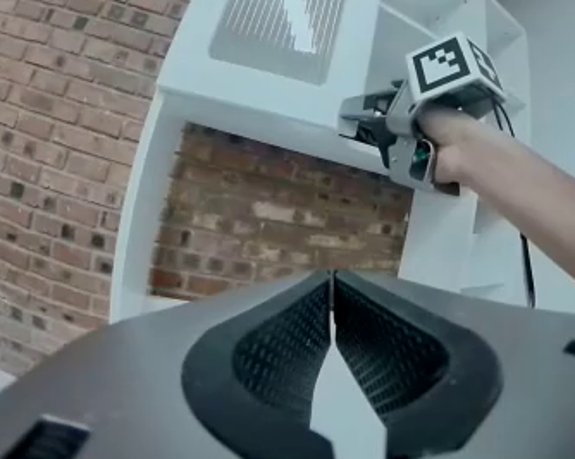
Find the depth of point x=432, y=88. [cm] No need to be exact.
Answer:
approx. 19 cm
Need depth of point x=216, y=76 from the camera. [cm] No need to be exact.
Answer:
approx. 33 cm
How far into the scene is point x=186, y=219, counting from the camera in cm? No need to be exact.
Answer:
approx. 69 cm
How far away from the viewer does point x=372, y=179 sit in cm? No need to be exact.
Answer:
approx. 81 cm
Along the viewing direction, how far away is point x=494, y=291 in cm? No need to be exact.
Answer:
approx. 72 cm
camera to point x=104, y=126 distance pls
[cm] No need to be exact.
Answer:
approx. 57 cm
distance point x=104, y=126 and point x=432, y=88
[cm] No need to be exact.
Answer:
approx. 73 cm
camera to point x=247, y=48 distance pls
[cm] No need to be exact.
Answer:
approx. 34 cm
